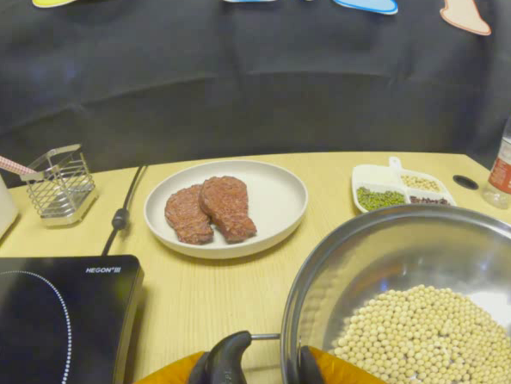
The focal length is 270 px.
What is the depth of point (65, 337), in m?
0.157
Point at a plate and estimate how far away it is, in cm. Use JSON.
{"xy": [277, 202], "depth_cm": 39.5}
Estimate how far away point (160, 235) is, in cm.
30.3
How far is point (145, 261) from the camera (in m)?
0.312
